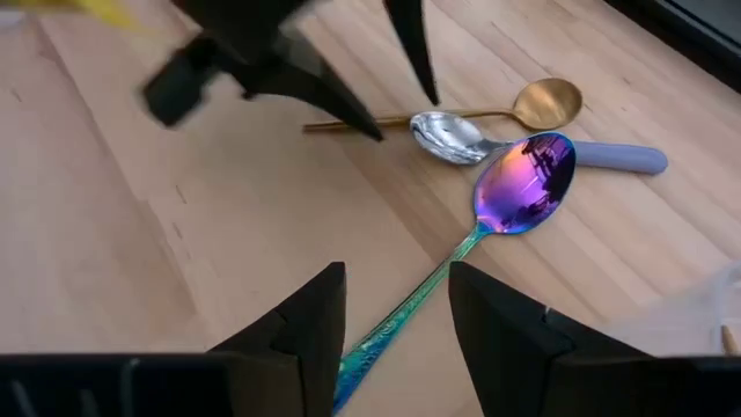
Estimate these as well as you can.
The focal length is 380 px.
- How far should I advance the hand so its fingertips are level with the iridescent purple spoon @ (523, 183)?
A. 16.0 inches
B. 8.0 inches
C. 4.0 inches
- C.
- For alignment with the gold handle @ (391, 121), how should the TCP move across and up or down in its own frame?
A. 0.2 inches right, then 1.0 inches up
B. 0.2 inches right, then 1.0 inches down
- A.
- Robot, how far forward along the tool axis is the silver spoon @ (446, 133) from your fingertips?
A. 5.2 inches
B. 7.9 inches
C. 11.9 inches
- A.
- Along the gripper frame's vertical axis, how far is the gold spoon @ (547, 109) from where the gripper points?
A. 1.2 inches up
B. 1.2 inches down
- A.
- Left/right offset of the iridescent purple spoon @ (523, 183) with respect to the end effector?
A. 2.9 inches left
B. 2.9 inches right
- B.
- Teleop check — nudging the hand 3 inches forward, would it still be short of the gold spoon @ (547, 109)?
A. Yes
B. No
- A.
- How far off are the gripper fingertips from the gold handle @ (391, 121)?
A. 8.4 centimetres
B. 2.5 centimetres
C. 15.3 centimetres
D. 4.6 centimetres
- C.
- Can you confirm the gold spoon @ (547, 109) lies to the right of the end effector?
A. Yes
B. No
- A.
